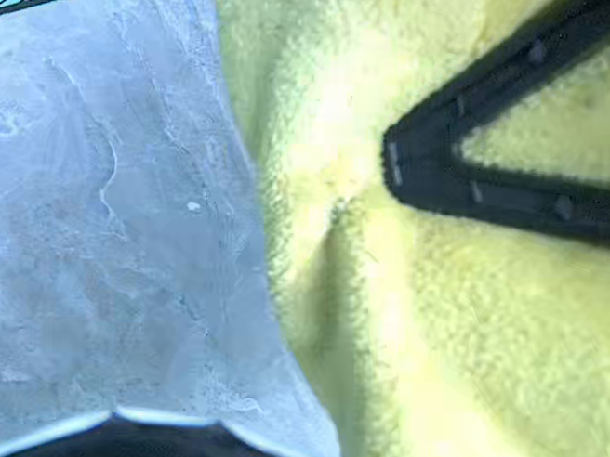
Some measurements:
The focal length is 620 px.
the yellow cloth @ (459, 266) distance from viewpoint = 14 cm.
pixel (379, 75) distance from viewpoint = 14 cm.
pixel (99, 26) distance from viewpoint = 52 cm.
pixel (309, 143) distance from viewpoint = 14 cm.
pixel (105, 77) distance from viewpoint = 48 cm.
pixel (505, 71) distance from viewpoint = 13 cm.
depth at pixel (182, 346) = 34 cm.
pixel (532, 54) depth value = 13 cm.
